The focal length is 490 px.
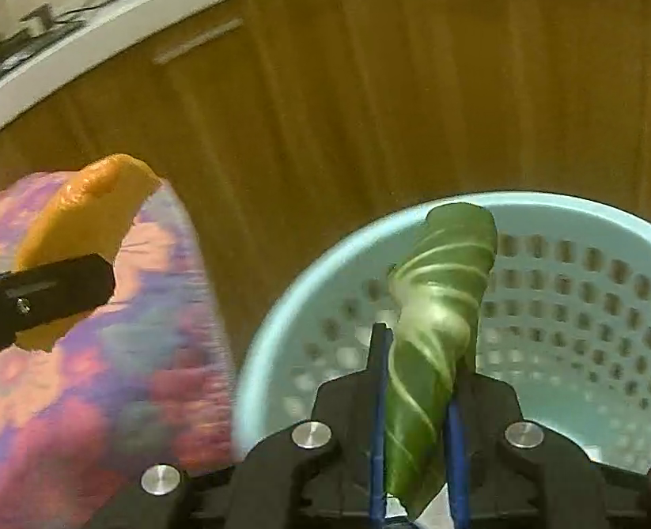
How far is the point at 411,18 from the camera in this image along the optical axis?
623 millimetres

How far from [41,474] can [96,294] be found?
0.377 ft

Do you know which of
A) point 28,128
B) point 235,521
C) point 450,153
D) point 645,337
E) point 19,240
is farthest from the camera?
point 450,153

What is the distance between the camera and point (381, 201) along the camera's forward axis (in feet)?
3.30

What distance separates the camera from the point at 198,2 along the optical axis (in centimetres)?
60.4

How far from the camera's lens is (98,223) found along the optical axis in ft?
0.48

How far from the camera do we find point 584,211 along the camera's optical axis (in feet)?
0.89

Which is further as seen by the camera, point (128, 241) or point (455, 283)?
point (128, 241)

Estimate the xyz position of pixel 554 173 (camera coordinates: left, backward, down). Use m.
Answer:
(-0.303, -0.589, -0.120)

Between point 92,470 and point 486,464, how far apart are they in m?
0.20

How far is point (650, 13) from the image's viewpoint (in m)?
0.34

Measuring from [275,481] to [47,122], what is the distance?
2.165 feet

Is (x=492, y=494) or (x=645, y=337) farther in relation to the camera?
(x=645, y=337)

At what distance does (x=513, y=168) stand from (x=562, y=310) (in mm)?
378

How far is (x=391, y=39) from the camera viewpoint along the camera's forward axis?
688 mm

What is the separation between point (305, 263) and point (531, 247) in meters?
0.67

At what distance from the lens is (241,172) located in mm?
787

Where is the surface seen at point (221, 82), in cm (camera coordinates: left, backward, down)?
(16.7, -69.5, -27.0)

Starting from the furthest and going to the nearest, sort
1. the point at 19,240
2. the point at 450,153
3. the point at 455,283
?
the point at 450,153 > the point at 19,240 > the point at 455,283

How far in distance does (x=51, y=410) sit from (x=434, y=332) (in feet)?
0.71

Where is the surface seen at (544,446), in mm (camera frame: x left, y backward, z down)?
(-35, -72, 31)

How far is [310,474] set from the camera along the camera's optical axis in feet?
0.24

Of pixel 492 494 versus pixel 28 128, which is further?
pixel 28 128
